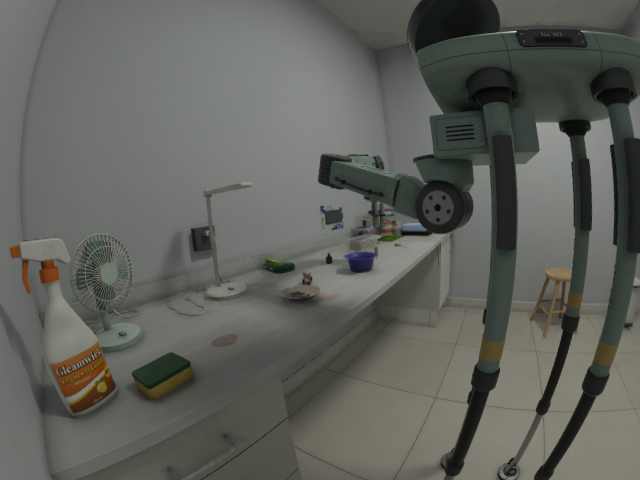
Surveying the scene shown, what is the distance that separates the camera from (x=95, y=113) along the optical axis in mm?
575

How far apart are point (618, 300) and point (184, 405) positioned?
698mm

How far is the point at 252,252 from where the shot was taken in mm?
1159

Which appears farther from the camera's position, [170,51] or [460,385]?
[460,385]

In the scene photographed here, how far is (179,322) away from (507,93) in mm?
852

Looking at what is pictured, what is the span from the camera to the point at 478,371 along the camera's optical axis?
386mm

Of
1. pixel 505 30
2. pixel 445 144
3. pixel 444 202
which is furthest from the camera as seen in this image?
pixel 505 30

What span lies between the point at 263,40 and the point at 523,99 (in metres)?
1.299

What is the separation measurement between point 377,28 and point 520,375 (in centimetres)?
285.3

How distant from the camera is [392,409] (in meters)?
1.130

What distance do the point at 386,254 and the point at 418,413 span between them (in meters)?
0.826

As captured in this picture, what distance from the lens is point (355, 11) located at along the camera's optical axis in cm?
160.4

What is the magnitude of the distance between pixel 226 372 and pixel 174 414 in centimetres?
13.0

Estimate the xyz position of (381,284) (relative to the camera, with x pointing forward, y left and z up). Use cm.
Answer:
(84.0, -19.7, -14.3)

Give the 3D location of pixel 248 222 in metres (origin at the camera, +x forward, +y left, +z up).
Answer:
(1.137, 0.310, 0.076)

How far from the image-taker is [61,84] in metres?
0.451

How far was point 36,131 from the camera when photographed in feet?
1.376

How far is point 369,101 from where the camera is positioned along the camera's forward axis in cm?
212.6

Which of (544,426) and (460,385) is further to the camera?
(460,385)

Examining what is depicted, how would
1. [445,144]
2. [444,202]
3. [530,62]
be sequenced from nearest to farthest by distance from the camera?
[530,62]
[445,144]
[444,202]

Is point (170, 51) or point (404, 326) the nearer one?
point (170, 51)

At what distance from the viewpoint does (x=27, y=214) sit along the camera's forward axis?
0.430 m

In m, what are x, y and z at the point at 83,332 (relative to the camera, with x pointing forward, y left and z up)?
(0.272, 0.351, -0.137)
